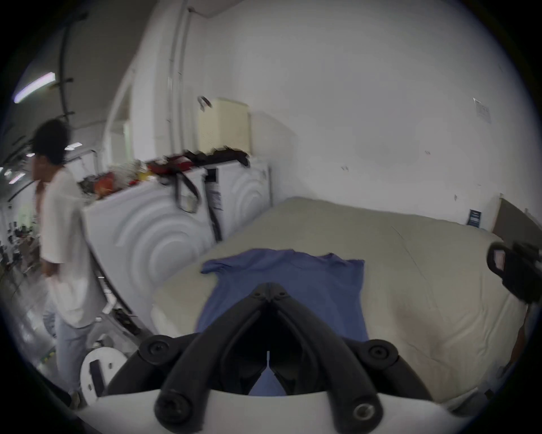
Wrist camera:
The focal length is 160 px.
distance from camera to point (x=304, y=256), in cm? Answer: 56.8
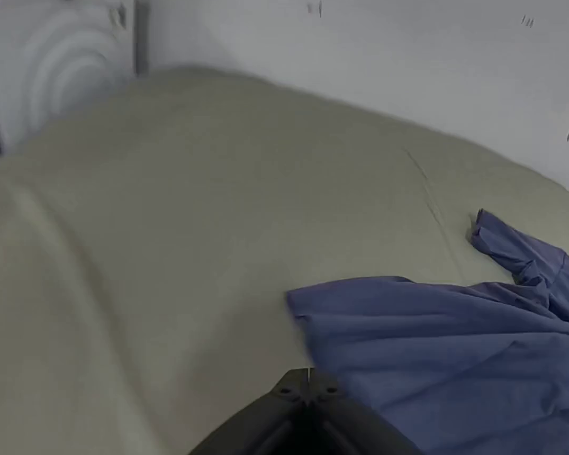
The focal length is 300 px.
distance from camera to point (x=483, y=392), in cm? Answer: 21.2
